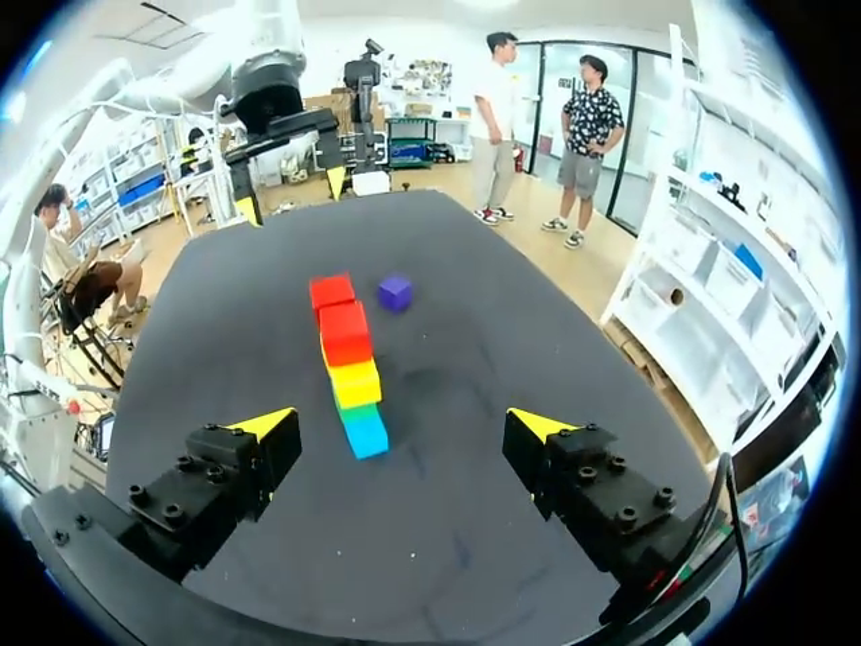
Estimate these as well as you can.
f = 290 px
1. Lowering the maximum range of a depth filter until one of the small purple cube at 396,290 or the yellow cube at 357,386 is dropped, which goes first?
the small purple cube
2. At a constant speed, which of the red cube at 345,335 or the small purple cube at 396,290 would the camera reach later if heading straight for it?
the small purple cube
